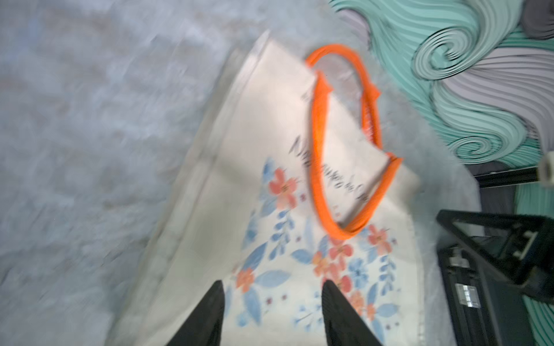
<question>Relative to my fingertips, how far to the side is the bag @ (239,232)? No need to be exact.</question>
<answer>About 3 cm left, I think.</answer>
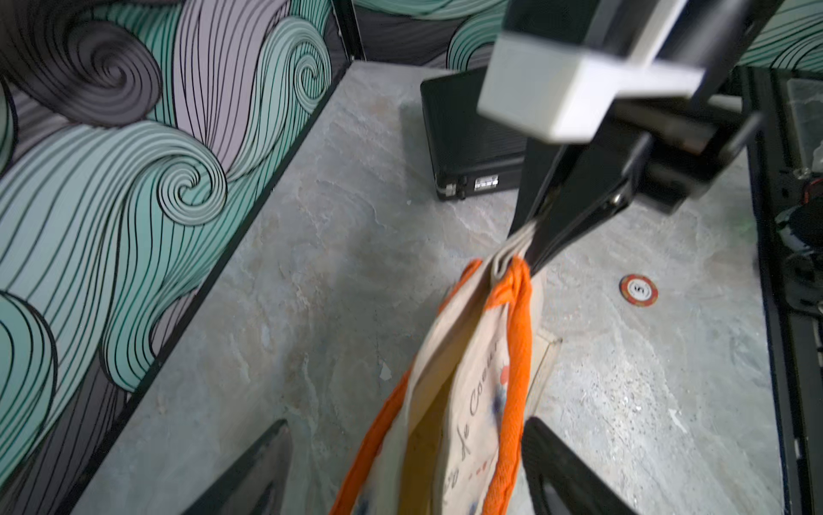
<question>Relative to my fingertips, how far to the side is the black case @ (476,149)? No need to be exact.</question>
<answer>About 10 cm right, I think.</answer>
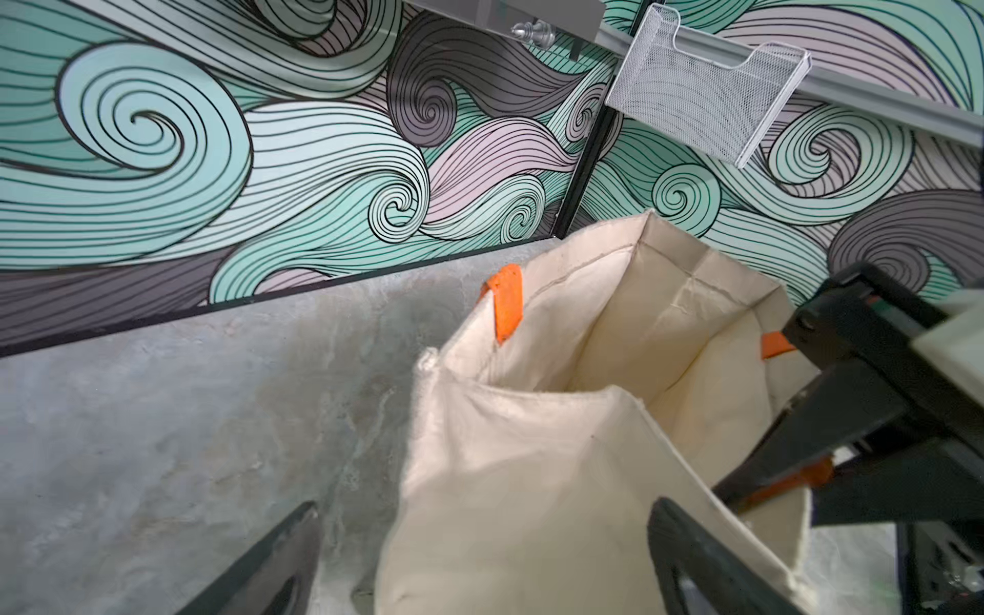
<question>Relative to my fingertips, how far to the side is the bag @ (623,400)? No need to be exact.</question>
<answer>About 5 cm right, I think.</answer>
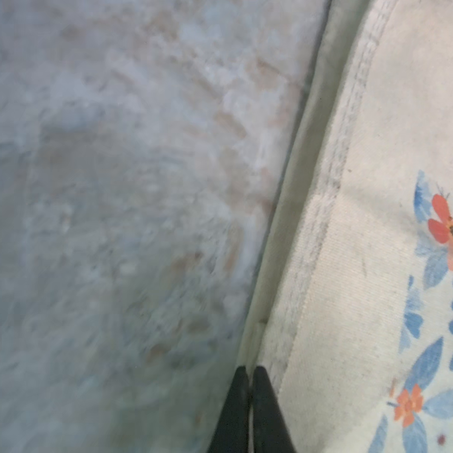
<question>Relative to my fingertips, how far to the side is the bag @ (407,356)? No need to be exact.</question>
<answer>About 8 cm right, I think.</answer>
